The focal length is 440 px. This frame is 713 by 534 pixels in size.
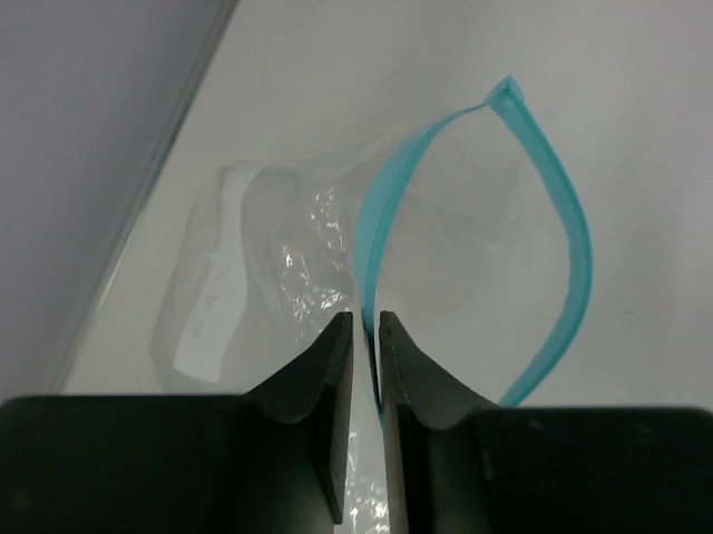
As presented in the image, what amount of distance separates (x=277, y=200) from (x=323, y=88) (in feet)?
0.382

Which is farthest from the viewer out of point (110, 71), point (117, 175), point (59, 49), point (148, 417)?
point (117, 175)

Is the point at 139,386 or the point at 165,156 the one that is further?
the point at 165,156

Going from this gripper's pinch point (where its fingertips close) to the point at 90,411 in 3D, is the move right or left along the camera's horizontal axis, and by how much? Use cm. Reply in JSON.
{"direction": "left", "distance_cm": 2.3}

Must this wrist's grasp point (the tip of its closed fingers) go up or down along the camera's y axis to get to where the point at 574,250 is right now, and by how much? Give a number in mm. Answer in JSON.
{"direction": "up", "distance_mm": 31}

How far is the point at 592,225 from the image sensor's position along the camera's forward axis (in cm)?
30.4

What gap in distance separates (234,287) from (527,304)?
249mm

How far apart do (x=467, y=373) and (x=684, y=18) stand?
0.299m

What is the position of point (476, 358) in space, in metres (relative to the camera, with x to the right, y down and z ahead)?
(0.083, 0.066, 0.315)

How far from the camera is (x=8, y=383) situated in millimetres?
487

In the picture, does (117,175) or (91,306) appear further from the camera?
(117,175)

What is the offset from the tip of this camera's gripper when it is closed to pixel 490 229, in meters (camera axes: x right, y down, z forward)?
(0.096, -0.048, 0.179)

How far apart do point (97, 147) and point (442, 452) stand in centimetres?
54.4

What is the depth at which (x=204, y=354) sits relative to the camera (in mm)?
395

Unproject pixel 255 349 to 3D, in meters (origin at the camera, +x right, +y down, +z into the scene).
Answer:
(-0.092, 0.071, 0.376)

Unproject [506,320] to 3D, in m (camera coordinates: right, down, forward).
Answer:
(0.104, 0.038, 0.312)

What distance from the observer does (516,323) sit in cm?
30.9

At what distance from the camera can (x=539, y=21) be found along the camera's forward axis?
1.136 feet

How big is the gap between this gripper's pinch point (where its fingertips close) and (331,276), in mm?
218

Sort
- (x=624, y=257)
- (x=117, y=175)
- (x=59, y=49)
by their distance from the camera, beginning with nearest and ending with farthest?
(x=624, y=257), (x=59, y=49), (x=117, y=175)

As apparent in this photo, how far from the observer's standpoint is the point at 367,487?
32.5cm

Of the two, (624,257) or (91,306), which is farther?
(91,306)

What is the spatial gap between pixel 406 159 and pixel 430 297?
11.7 cm

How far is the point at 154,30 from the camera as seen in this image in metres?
0.481

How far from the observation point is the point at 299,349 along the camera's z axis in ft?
1.192

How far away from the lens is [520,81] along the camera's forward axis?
13.47 inches

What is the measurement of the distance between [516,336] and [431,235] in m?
0.099
